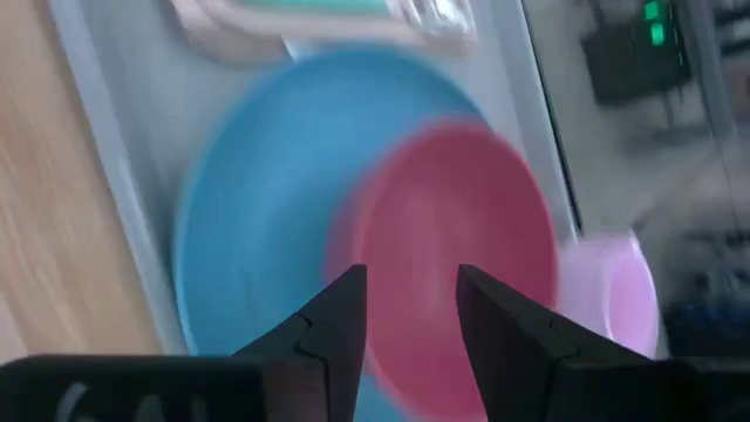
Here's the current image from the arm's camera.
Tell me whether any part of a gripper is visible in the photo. Yes, dark gripper fingers are visible along the bottom edge.
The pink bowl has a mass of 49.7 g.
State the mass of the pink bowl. The pink bowl has a mass of 49.7 g.
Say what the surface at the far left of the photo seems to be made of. It seems to be made of wood, or something with a wood-like finish.
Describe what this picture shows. A blurry view past a dark gripper shows a pink bowl on a round blue dish in a pale tray, with a lighter pink cup-like object to the right and a wood-toned surface on the left.
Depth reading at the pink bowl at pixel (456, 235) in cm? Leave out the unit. 24.1
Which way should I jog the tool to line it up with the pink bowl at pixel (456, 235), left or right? right
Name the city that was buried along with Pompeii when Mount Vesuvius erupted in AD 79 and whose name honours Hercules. The city was Herculaneum.
